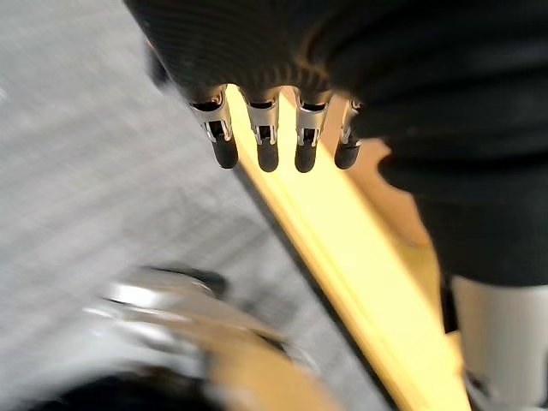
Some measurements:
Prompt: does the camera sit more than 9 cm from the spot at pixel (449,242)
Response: Nope.

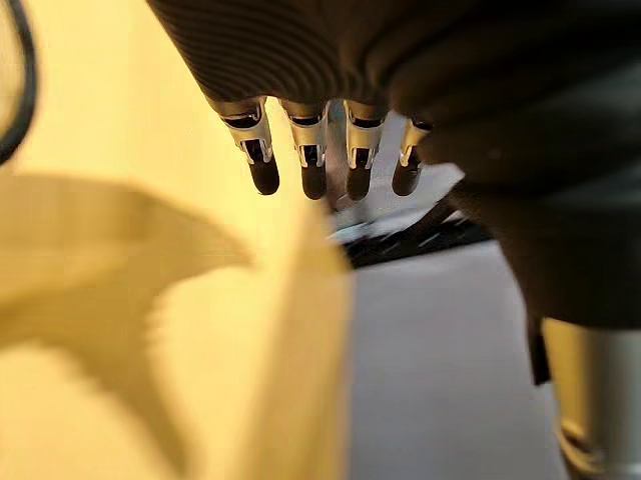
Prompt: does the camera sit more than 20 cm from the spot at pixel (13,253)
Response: Nope.

